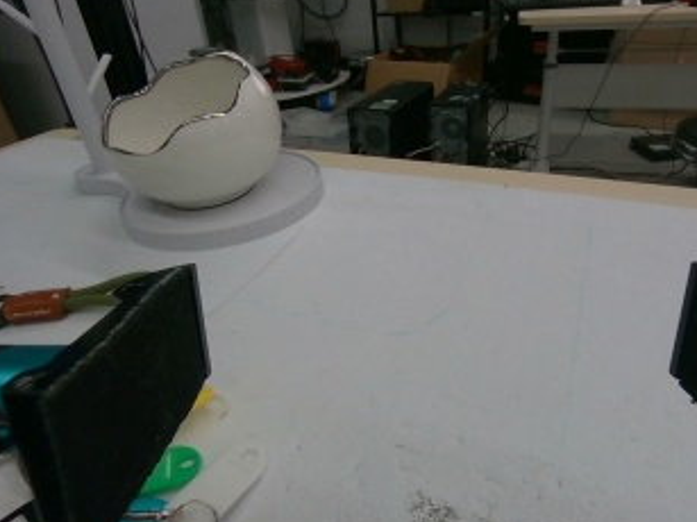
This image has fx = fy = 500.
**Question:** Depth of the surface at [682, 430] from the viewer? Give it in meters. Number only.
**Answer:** 0.196

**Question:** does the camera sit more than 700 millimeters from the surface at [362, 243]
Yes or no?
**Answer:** No

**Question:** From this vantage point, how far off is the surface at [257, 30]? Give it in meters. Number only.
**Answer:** 2.885

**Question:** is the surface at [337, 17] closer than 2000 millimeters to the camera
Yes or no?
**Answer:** No

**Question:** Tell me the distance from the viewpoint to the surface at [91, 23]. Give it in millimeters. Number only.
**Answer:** 1343

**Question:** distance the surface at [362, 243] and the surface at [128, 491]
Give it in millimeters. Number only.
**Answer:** 289

